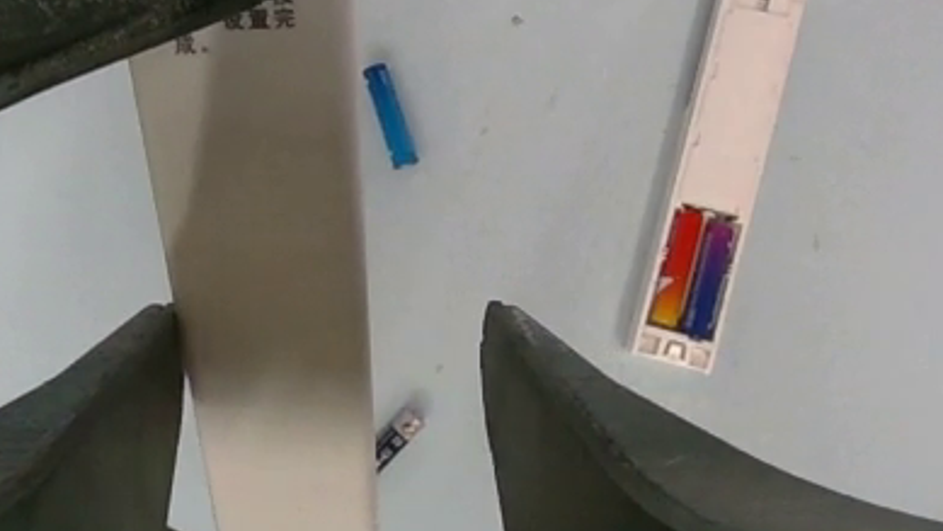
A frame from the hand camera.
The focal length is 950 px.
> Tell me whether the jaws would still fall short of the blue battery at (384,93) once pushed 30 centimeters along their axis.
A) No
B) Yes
A) No
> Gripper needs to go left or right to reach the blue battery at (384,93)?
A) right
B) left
A) right
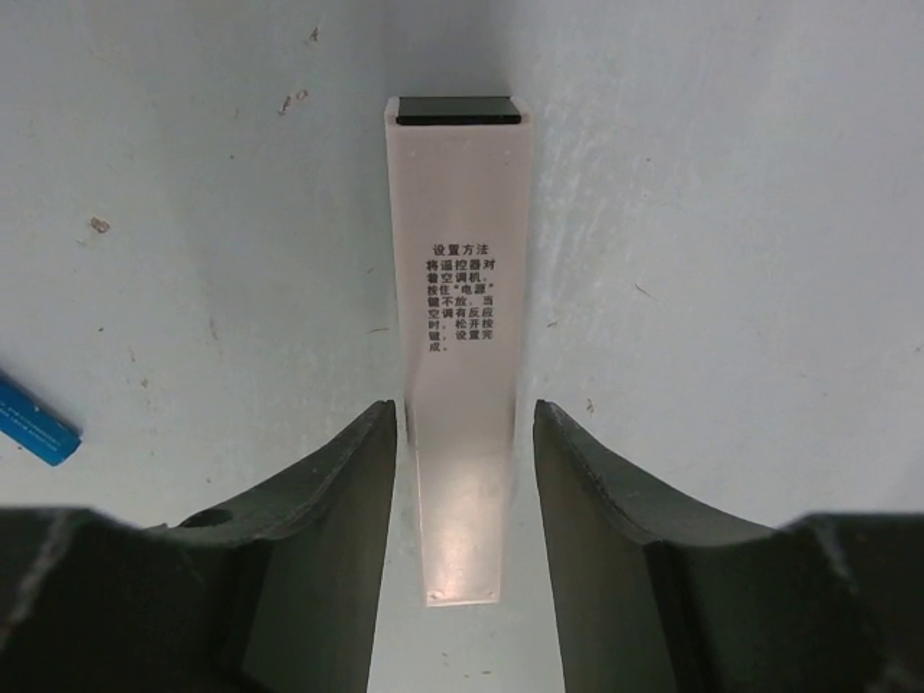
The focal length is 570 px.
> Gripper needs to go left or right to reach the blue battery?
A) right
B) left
B) left
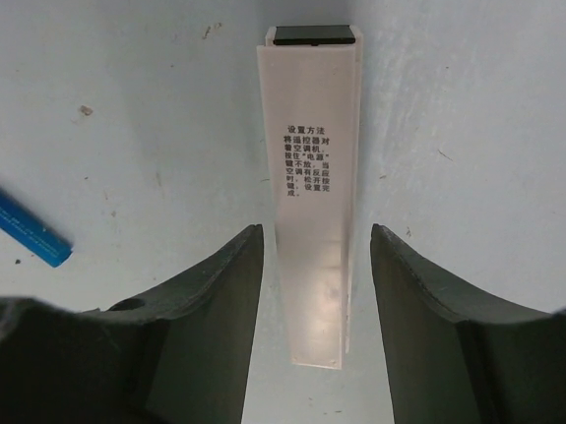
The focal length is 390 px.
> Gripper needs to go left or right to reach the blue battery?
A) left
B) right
A) left
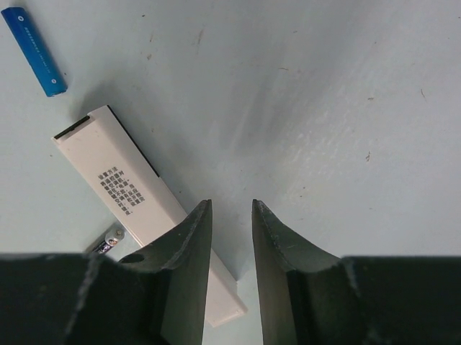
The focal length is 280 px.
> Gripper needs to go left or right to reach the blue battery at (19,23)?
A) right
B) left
B) left
